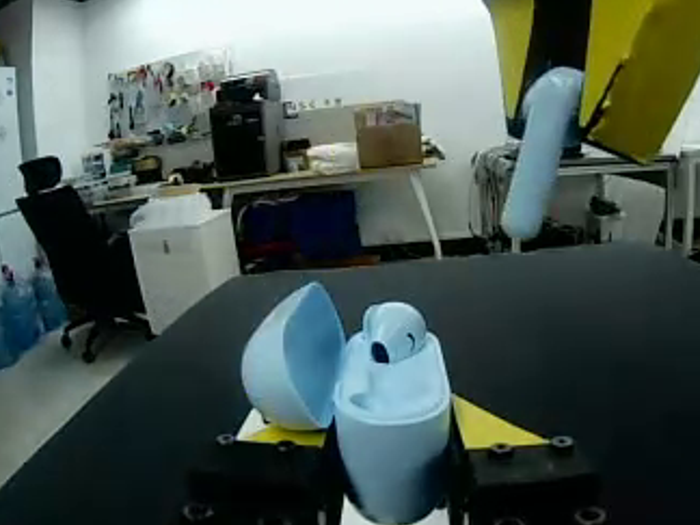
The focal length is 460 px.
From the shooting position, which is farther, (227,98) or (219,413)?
(227,98)

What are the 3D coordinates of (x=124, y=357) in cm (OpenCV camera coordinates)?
(-122.2, 52.3, 221.2)

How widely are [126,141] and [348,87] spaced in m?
1.835

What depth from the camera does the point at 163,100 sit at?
10.345 feet

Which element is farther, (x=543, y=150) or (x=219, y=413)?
(x=219, y=413)

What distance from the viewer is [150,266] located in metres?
2.200

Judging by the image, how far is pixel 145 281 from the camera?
2235mm

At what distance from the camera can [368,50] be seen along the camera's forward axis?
282.9 cm

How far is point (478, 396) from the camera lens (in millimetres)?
329

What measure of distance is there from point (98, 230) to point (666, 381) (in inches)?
94.01

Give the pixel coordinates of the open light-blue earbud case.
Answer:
(392, 407)

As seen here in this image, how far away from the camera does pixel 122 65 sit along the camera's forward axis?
3165 mm

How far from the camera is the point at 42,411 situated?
170.8 cm

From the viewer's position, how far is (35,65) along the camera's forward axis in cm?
269.0

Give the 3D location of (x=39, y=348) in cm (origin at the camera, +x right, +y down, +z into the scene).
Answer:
(-196.8, 57.4, 236.2)

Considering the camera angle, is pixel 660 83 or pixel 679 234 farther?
pixel 679 234

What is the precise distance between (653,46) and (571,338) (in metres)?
0.384

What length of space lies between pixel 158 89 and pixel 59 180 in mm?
1575
